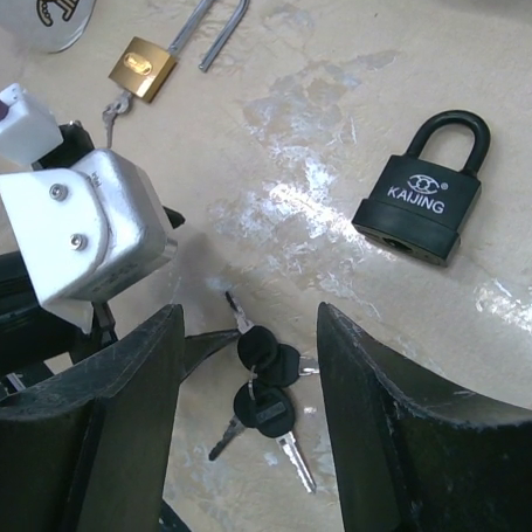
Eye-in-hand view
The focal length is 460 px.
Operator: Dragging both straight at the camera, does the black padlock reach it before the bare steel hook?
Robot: Yes
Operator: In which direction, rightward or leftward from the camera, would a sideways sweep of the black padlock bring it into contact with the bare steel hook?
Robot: Leftward
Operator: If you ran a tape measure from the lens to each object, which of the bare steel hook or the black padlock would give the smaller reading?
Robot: The black padlock
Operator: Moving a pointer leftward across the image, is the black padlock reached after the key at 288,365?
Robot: No
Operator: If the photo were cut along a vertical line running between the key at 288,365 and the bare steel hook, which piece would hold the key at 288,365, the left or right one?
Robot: Right
